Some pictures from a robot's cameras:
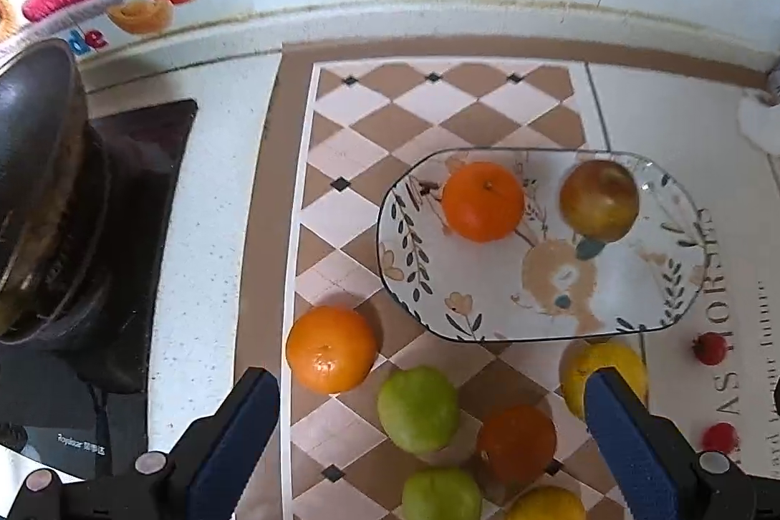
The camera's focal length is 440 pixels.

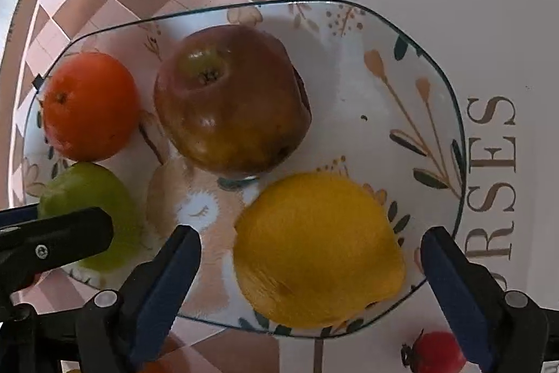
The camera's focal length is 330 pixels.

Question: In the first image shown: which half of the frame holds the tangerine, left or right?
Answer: right

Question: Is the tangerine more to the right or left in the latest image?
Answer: left

